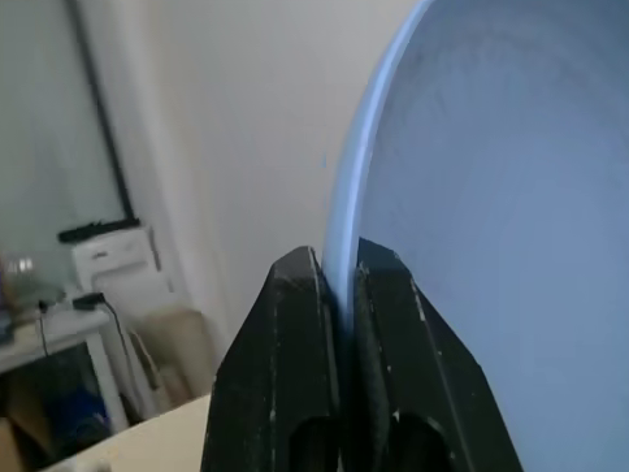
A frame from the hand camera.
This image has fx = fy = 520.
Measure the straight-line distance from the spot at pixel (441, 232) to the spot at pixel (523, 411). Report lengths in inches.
Around 2 inches.
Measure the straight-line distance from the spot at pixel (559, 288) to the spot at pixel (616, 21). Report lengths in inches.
Around 3 inches.
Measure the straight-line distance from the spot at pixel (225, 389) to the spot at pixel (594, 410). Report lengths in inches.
Around 5 inches.
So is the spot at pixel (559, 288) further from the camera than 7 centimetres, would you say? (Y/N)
Y
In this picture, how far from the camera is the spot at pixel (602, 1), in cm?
I'd estimate 15 centimetres.
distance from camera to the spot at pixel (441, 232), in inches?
Depth: 5 inches.
